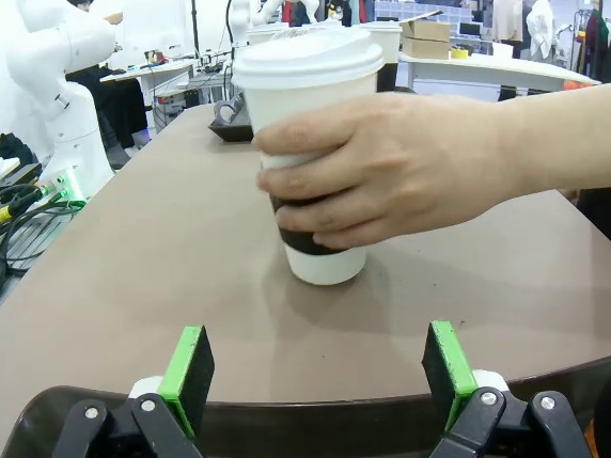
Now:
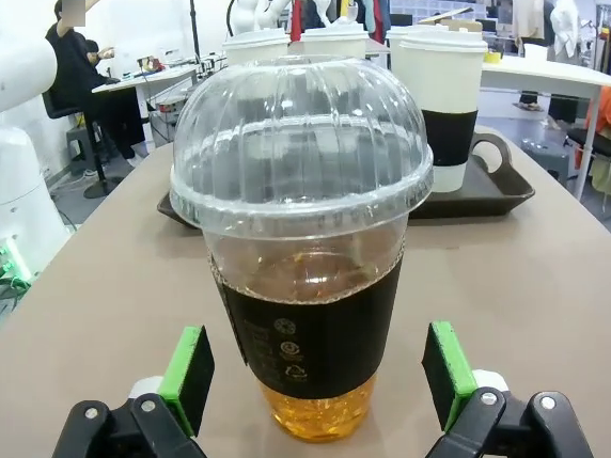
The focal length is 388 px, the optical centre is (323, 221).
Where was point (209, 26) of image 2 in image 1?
[207, 25]
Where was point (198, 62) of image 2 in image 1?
[197, 57]
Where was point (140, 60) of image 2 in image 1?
[146, 53]
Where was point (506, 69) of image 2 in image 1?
[472, 64]
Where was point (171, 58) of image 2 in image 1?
[174, 52]
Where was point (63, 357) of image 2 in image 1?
[154, 193]
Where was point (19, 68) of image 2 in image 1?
[90, 40]
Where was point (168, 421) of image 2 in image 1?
on the gripper
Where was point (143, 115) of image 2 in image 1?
[147, 104]
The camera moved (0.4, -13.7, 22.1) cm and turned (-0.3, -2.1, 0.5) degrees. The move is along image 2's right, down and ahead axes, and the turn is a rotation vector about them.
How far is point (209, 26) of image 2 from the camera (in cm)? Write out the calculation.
Same point in image 1: (207, 25)
Lens distortion: too large to triangulate
Depth by eye ≈ 219.5 cm
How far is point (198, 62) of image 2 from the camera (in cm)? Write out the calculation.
Same point in image 1: (197, 57)
Lens distortion: too large to triangulate
Depth by eye ≈ 220.1 cm
